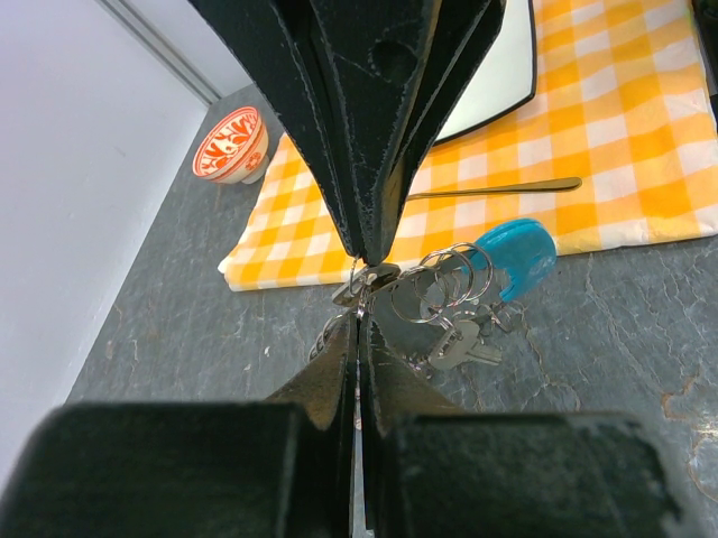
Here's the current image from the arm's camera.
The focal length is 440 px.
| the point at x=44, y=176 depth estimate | 61.1 cm |
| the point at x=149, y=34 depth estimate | 75.2 cm |
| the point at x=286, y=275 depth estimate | 43.2 cm |
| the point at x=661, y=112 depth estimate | 30.2 cm |
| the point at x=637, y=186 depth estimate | 28.7 cm |
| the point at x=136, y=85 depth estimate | 74.2 cm |
